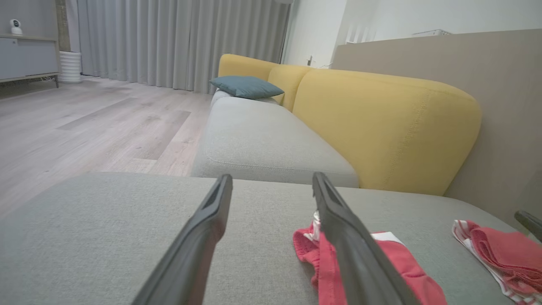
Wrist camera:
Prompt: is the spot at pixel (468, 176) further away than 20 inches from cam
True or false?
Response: true

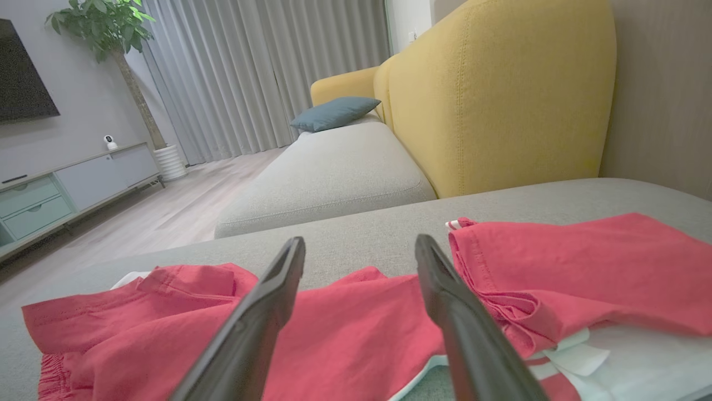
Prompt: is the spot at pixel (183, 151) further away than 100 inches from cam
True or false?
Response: true

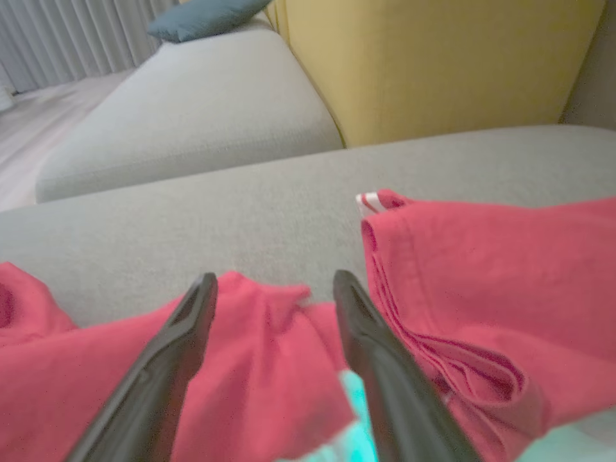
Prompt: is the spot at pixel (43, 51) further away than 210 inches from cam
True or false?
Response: false

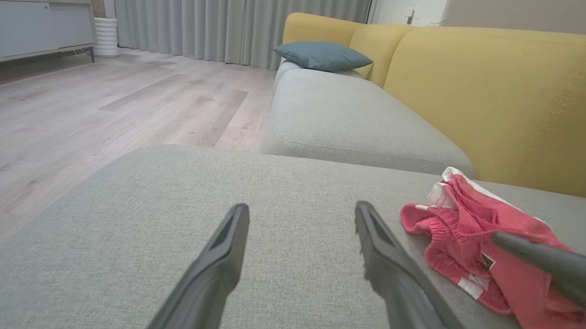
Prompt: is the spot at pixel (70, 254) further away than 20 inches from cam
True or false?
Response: false

